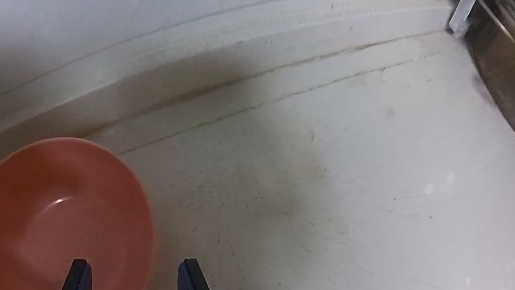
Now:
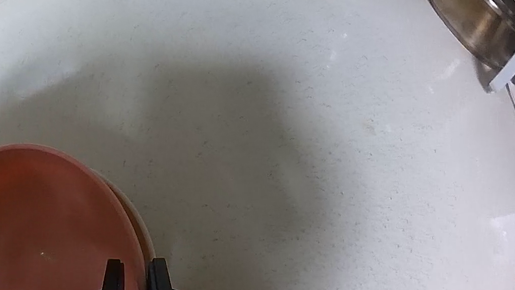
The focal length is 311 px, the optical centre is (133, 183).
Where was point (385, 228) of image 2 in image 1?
out of view
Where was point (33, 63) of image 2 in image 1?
out of view
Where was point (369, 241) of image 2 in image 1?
out of view
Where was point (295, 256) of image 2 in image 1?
out of view
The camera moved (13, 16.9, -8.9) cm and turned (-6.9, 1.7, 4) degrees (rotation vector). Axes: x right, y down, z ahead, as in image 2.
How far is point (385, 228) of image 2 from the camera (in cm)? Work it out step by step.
Same point in image 1: out of view, so can't triangulate
Depth ≈ 13.9 cm
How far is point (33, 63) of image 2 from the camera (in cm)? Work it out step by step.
Same point in image 1: out of view, so can't triangulate
Depth ≈ 24.8 cm
